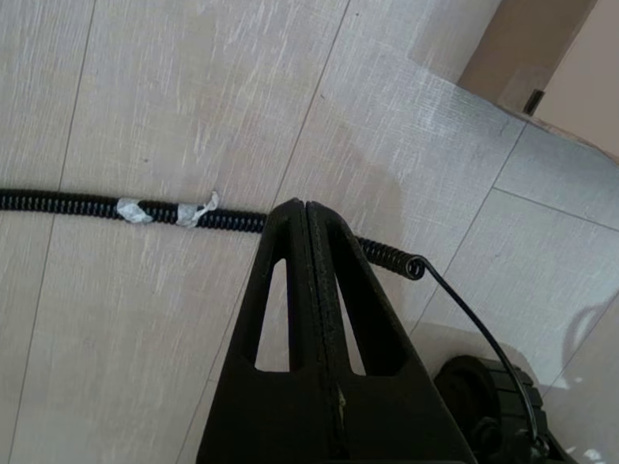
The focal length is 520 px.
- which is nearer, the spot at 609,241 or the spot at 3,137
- the spot at 3,137
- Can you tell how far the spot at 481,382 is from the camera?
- 21.1 inches
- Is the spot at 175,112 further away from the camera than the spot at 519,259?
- no
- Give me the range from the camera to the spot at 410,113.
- 19.3 inches
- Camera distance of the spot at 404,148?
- 19.8 inches
